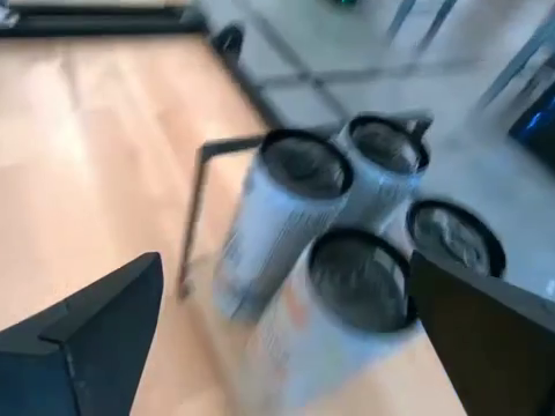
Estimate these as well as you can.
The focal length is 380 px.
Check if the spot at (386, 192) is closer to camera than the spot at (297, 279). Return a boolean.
false
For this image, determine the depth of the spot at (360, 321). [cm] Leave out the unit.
16.0
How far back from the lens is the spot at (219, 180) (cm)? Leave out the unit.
44.5
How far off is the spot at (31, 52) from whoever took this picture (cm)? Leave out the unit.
48.8
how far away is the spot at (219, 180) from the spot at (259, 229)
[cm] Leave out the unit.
24.4
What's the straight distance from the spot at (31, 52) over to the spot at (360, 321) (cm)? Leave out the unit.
56.2
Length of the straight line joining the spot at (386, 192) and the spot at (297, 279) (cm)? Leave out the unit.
8.6
